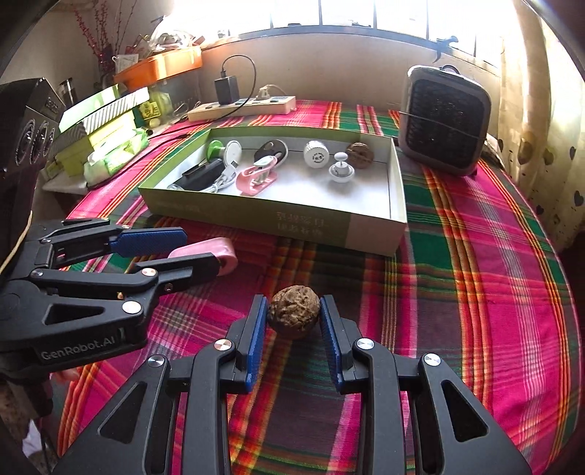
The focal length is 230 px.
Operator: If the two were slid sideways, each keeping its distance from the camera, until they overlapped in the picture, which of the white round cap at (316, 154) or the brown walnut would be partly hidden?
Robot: The white round cap
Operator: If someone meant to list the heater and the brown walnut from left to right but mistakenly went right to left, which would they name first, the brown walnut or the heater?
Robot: The heater
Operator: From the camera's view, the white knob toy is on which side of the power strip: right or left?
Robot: Right
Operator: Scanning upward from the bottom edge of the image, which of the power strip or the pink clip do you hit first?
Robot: The pink clip
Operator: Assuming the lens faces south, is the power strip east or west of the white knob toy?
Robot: East
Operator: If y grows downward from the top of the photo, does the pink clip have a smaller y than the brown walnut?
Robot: Yes
